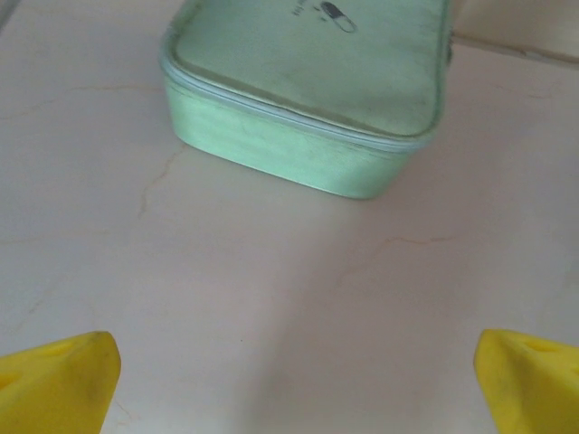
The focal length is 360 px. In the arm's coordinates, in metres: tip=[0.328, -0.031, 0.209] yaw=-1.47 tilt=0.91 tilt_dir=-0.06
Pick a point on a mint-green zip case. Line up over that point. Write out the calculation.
Mint-green zip case: at (308, 90)
Where the gripper would land: (246, 373)
Offset right in the image ≈ 0.032 m
Offset up in the image ≈ 0.192 m
Image right, in the arm's axes = (cos(yaw), sin(yaw)) = (cos(-1.47), sin(-1.47)) = (0.101, -0.995)
Image up, in the arm's axes = (-sin(yaw), cos(yaw)) = (0.995, 0.101)
Move = offset right * image right + offset up * image up = 0.032 * (0.101, -0.995) + 0.192 * (0.995, 0.101) = (0.194, -0.012) m
Goal = tip + move = (0.328, -0.031) + (0.194, -0.012) = (0.522, -0.043) m
Distance to move = sqrt(0.194^2 + (-0.012)^2) = 0.194 m
Lined up before the move (within 0.02 m)? 0.194 >= 0.02, so no
